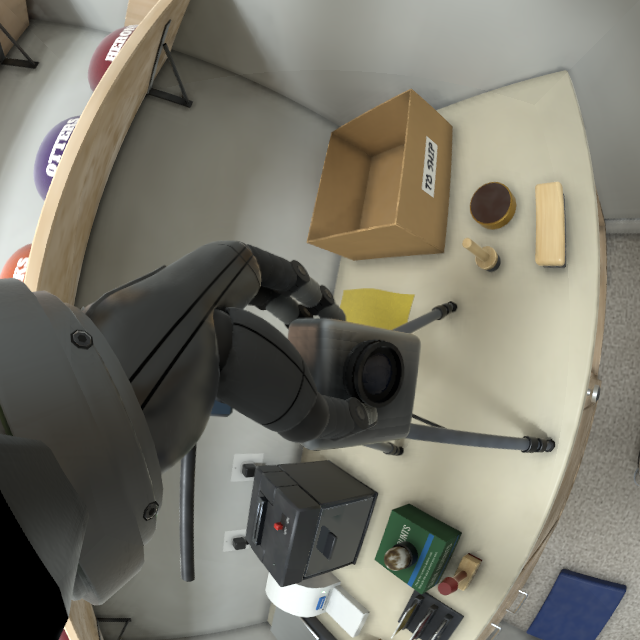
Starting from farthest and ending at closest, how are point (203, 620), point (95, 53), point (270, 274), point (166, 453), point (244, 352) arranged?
point (203, 620) → point (95, 53) → point (270, 274) → point (244, 352) → point (166, 453)

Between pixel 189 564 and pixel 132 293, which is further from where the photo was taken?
pixel 189 564

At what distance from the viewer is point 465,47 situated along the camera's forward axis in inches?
15.59

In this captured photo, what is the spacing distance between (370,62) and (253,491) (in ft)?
3.042

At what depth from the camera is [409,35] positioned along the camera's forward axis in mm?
409

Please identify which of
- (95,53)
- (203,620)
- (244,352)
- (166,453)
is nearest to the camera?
(166,453)

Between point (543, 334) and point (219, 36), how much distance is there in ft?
2.707

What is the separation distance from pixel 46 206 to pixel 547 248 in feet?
2.024

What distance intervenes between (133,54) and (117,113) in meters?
0.108

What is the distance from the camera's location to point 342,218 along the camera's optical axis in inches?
28.53

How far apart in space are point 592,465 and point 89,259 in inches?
60.53

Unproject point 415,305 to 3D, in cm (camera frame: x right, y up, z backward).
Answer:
(18.1, 2.7, -58.3)

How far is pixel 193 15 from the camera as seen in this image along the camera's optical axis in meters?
0.394

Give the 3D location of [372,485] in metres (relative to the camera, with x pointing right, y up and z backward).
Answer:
(0.106, -0.334, -0.576)

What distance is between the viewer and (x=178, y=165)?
0.558m

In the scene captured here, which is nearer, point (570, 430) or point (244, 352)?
point (244, 352)

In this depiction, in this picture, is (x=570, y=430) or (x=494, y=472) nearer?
(x=570, y=430)

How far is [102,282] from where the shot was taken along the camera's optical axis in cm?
50.1

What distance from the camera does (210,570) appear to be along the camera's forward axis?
0.651 m

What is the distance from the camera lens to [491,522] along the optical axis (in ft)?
1.199

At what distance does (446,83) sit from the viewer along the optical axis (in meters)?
0.512

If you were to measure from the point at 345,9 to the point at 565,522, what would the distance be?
1.590 m

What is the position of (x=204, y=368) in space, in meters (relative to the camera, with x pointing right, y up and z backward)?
(-0.025, -0.010, -0.065)
